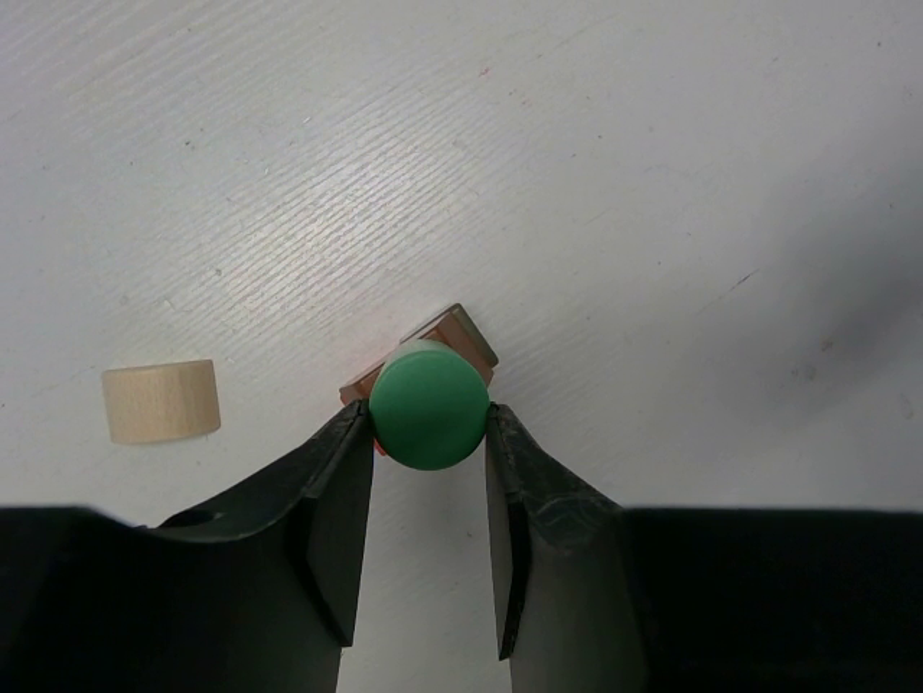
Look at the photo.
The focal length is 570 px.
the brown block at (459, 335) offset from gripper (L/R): 0.3in right
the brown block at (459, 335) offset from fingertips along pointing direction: 2.3in
